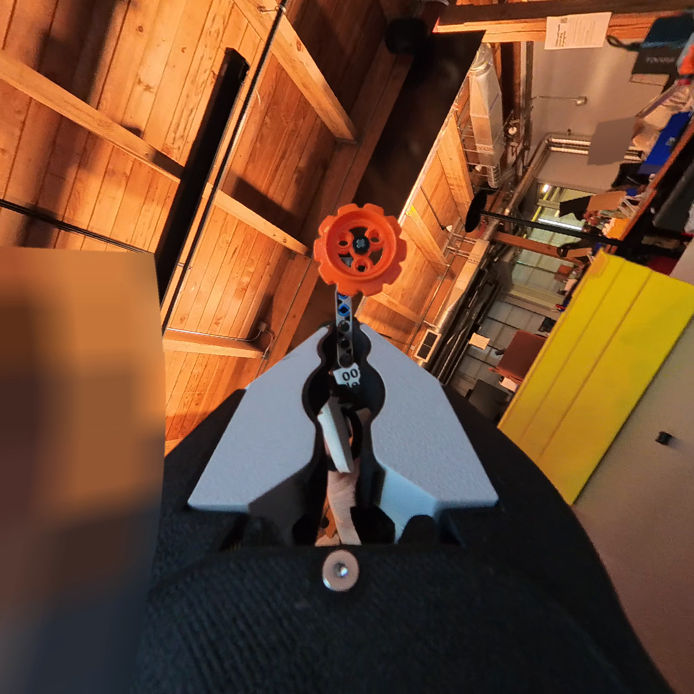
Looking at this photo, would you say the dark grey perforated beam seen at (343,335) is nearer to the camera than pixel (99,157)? yes
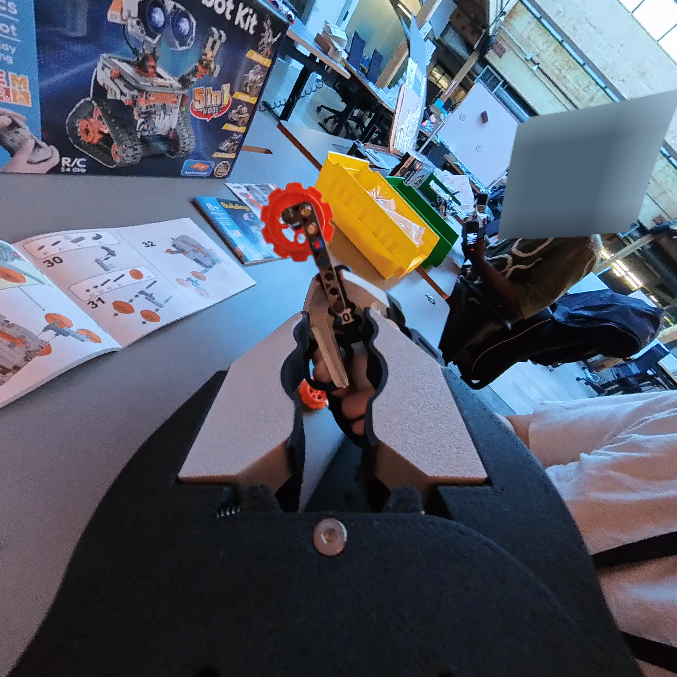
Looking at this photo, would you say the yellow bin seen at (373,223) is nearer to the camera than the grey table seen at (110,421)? no
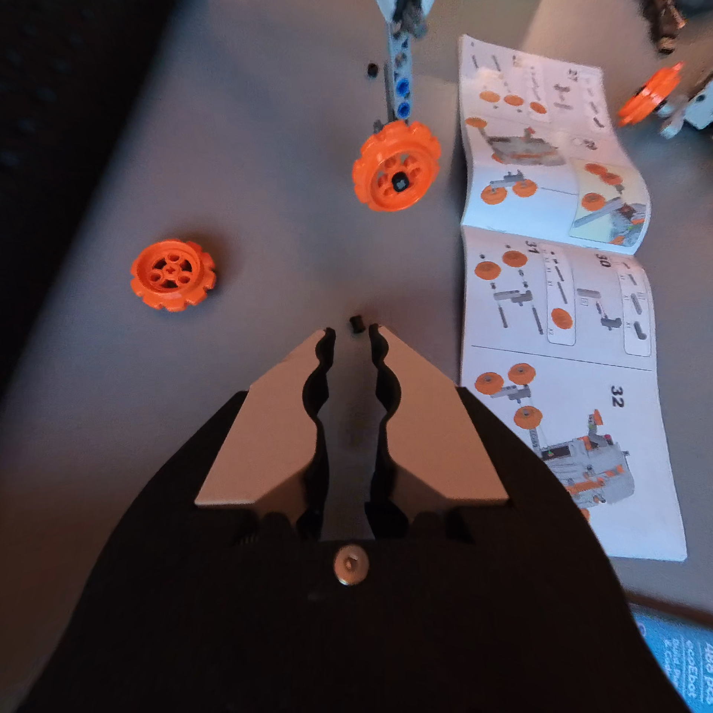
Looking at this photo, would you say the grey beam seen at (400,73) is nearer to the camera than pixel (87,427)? yes
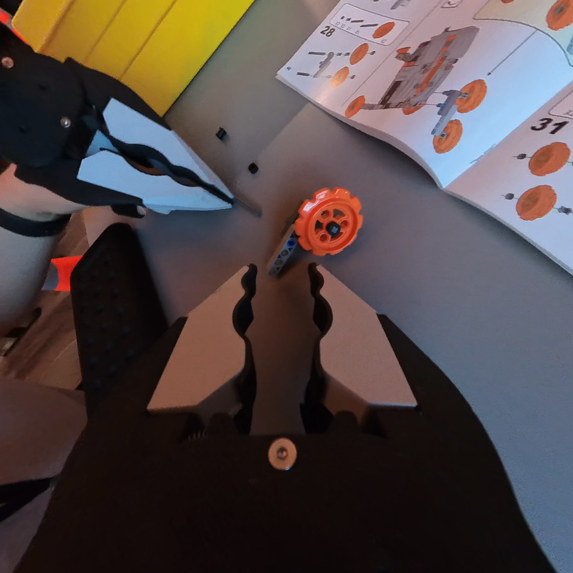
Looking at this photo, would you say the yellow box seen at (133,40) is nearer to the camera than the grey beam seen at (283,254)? no
